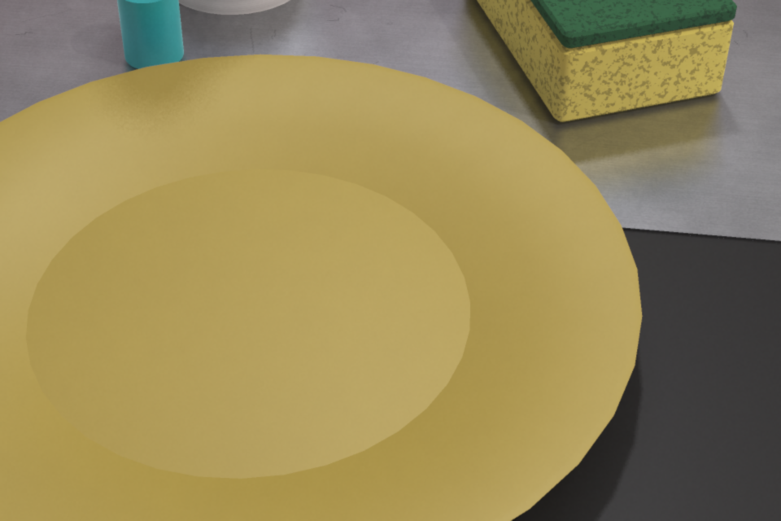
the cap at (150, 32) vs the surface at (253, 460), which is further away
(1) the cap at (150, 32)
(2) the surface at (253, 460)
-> 1
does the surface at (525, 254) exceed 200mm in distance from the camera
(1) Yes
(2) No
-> 1
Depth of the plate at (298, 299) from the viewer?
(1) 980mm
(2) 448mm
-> 2
